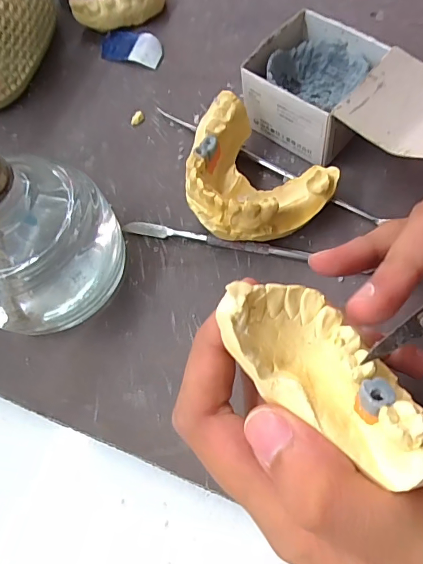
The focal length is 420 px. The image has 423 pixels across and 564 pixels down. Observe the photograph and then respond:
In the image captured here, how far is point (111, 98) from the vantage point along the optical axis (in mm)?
267

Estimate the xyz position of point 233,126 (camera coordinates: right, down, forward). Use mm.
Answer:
(12, -74, 210)

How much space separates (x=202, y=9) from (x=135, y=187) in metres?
0.145

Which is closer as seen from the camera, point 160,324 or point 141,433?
point 141,433

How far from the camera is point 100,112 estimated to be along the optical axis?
26.2 cm

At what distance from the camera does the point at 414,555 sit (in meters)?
0.085

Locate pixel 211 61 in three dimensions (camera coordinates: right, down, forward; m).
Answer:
(0.002, -0.130, 0.266)

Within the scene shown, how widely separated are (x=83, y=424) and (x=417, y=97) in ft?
0.677

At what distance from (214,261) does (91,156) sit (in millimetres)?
98

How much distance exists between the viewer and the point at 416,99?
19.1 cm

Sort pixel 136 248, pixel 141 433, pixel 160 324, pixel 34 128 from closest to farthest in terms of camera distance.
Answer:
pixel 141 433 < pixel 160 324 < pixel 136 248 < pixel 34 128

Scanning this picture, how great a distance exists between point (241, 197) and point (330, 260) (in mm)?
77

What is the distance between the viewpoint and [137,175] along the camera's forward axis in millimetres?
237

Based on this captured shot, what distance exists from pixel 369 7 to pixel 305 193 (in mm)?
161

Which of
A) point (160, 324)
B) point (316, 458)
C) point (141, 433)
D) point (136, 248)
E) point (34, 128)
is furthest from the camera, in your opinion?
point (34, 128)

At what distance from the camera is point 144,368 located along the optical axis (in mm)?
186

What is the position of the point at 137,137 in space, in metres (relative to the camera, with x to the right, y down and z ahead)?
(-0.040, -0.080, 0.249)

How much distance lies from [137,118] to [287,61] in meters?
0.089

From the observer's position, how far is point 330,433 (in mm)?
99

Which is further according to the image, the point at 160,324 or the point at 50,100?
the point at 50,100

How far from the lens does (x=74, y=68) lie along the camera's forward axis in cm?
28.4

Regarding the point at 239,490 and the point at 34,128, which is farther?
the point at 34,128

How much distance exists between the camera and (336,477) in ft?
0.292
